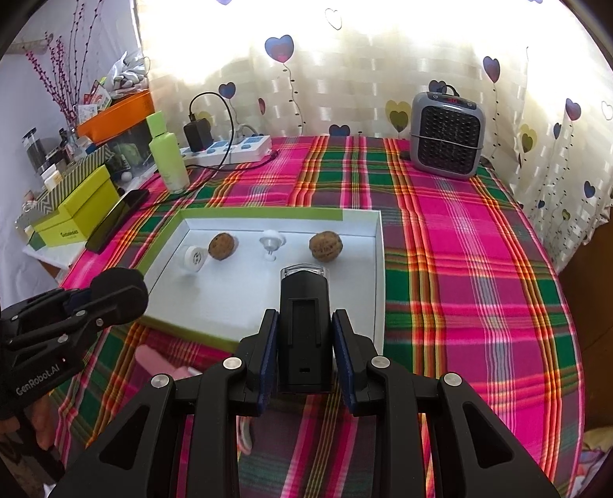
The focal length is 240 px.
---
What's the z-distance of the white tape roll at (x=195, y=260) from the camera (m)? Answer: 0.236 m
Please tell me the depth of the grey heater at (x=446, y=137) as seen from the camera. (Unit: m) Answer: 0.284 m
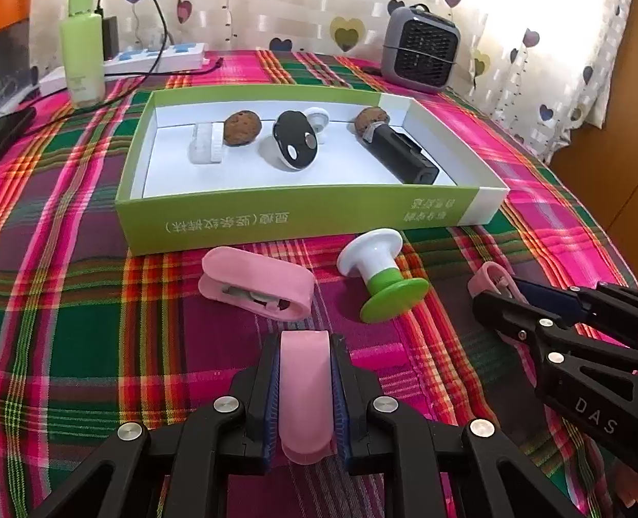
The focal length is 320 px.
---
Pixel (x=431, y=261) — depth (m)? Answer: 0.178 m
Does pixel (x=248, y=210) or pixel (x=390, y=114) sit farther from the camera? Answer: pixel (x=390, y=114)
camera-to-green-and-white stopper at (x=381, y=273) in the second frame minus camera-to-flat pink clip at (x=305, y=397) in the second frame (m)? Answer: 0.036 m
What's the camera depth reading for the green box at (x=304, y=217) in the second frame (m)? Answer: 0.157 m
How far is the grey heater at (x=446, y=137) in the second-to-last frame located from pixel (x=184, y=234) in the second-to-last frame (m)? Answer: 0.391 m
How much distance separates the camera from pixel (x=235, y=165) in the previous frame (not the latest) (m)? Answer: 0.419 m
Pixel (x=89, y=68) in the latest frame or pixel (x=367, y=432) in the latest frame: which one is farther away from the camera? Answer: pixel (x=89, y=68) in the latest frame
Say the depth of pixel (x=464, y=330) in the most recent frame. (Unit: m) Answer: 0.150 m
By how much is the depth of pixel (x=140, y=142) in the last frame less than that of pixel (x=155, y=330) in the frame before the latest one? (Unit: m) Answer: 0.032 m
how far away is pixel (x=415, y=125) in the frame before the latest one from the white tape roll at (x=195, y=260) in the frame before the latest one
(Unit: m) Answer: 0.348 m
